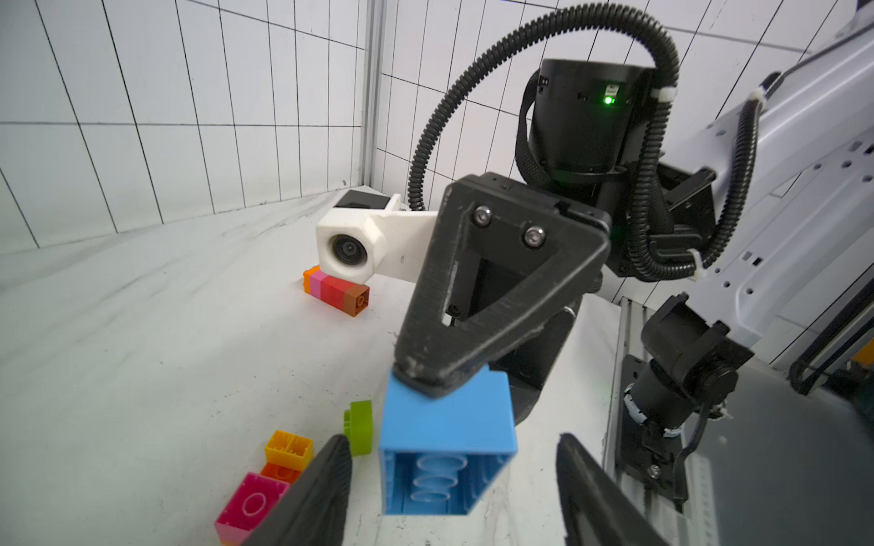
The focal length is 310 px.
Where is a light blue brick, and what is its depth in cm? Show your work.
Location: (432, 446)
Edge pixels: (379, 447), (515, 437)
Apparent size = sqrt((515 - 379)^2 + (447 - 437)^2) = 136 px
Actual size ≈ 3.2 cm
Distance from the camera = focal length * actual size / apparent size = 310 * 3.2 / 136 = 7.3 cm
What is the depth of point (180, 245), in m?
0.443
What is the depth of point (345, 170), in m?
0.805
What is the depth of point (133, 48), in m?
0.417
